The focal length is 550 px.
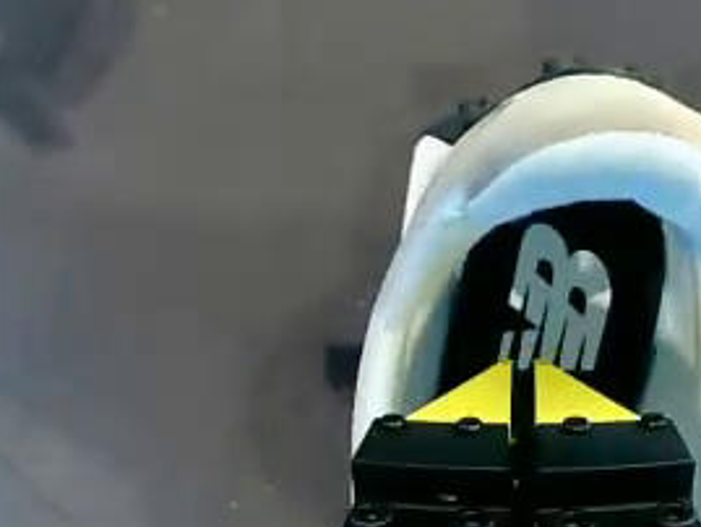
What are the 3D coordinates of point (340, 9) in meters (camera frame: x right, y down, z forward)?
(-0.008, -0.093, 0.191)

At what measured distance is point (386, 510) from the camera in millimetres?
80

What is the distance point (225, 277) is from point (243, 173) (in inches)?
1.56

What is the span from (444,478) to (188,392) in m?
0.163

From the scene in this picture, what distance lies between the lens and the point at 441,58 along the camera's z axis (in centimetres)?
18.4

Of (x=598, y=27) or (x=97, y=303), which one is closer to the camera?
(x=598, y=27)

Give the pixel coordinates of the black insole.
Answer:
[556,288]

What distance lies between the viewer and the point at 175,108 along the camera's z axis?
20.8cm

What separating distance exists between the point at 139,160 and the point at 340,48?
0.311 feet

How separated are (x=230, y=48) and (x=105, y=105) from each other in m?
0.064

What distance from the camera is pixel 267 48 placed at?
0.198m

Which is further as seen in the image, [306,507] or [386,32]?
[306,507]

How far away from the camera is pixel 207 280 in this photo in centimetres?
21.1

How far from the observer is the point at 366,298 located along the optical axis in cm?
19.8

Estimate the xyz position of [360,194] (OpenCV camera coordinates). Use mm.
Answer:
(4, -24, 195)

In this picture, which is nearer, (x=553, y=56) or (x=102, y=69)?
(x=553, y=56)

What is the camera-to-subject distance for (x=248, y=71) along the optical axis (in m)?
0.200

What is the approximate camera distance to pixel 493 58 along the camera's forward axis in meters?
0.180
